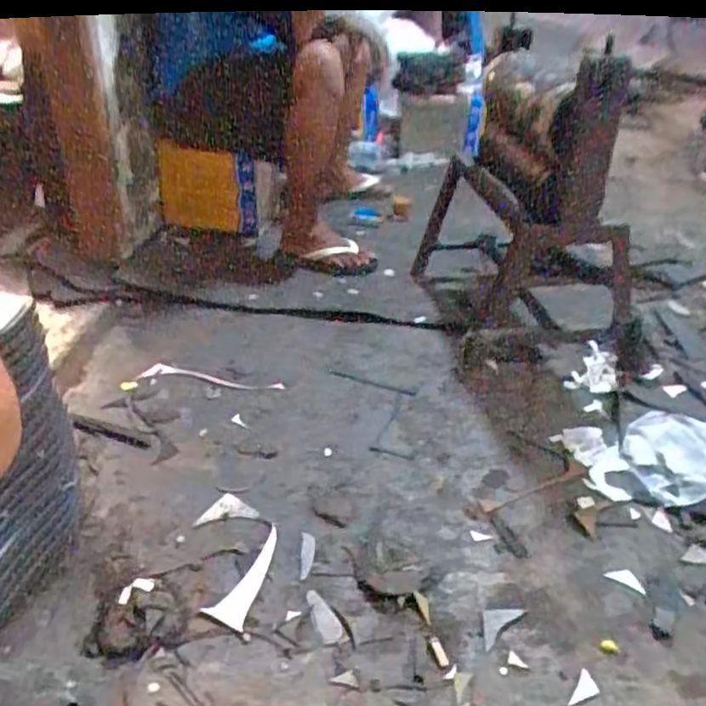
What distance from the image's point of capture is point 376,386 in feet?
3.78

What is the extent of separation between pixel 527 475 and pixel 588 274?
2.233 ft

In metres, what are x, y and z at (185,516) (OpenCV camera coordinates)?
(-0.228, 0.222, 0.890)

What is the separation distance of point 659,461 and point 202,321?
0.85 metres

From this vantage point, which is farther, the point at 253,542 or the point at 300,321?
the point at 300,321

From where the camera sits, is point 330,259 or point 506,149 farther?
point 330,259

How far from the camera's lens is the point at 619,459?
0.98 m

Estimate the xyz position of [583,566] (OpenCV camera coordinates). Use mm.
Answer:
(293, 270, 831)

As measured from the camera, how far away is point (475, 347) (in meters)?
1.18

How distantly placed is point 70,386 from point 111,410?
0.376 ft

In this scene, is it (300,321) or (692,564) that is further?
(300,321)

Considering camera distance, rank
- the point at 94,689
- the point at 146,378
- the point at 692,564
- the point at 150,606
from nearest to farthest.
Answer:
the point at 94,689, the point at 150,606, the point at 692,564, the point at 146,378

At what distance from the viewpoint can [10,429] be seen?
44.3 cm

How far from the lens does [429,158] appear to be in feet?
7.30

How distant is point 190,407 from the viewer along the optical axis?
3.555 ft

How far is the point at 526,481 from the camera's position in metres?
0.96

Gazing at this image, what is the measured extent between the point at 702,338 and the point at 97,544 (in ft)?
3.85

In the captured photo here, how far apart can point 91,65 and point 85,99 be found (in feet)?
0.27

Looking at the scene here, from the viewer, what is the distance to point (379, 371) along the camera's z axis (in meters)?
1.19

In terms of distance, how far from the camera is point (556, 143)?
1001 millimetres

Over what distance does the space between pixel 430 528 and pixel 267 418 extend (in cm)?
33.5

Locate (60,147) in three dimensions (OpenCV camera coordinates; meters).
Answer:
(-0.760, -0.534, 1.705)

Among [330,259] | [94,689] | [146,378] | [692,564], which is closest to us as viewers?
[94,689]
